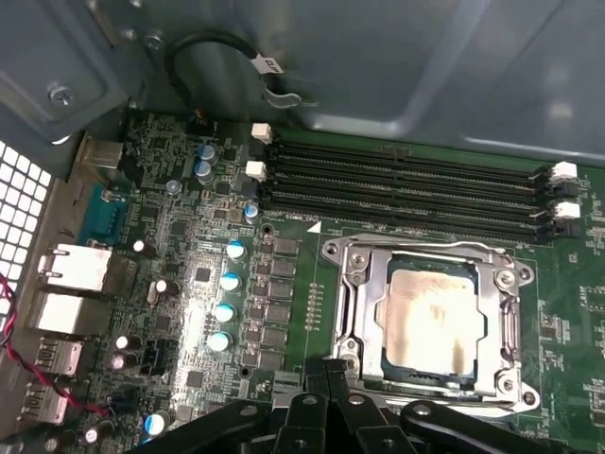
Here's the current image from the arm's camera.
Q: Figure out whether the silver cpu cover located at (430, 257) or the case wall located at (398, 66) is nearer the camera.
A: The case wall
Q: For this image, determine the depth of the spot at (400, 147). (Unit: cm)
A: 19.5 cm
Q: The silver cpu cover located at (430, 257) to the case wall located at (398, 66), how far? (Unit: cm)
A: 8.6 cm
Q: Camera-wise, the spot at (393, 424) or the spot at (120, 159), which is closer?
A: The spot at (393, 424)
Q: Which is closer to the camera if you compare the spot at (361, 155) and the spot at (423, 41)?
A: The spot at (423, 41)
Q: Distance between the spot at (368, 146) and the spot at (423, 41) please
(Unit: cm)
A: 6.4 cm
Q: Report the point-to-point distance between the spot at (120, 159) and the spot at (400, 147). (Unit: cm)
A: 13.6 cm
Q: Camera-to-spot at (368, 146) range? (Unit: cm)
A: 19.5 cm
